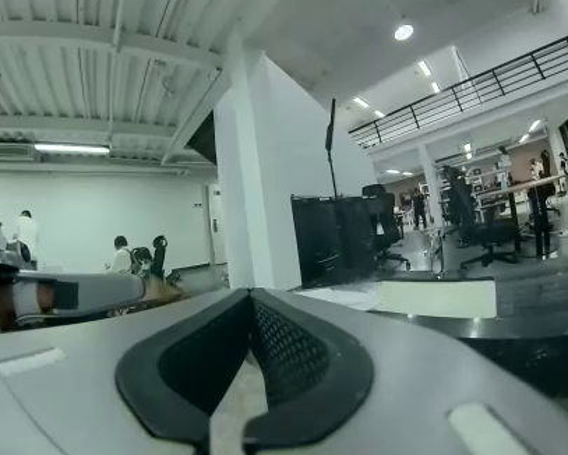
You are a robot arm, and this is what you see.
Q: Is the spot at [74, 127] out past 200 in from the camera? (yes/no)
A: No.
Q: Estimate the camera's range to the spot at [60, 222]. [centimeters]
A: 262.7 cm.
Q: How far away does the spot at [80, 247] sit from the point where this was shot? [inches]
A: 113.4 in.
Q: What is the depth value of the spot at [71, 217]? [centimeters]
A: 276.9 cm.
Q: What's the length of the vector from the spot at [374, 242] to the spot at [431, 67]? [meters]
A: 6.306 m.
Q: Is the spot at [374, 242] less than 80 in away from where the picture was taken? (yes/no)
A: No.
